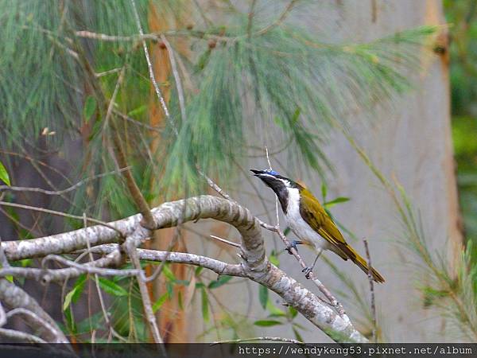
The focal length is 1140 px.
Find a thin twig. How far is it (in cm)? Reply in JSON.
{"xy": [292, 250], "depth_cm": 193.0}
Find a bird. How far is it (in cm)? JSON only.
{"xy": [311, 221], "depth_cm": 222.6}
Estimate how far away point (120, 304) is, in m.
2.335
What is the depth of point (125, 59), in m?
1.764
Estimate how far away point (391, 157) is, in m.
2.703
